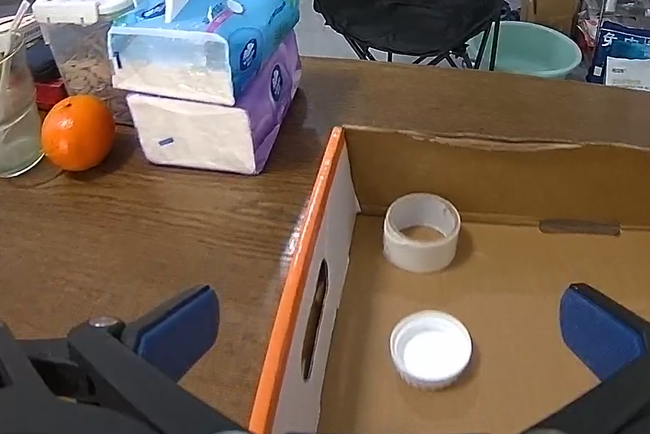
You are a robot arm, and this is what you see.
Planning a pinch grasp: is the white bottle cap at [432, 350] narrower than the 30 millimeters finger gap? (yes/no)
no
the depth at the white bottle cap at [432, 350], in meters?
0.261 meters, roughly.
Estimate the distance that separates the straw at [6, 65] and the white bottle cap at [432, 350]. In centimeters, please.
Roughly 38.2 centimeters in a straight line.
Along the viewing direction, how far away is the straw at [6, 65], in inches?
Somewhere near 13.6 inches.
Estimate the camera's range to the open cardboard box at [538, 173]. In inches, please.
Its depth is about 12.8 inches.
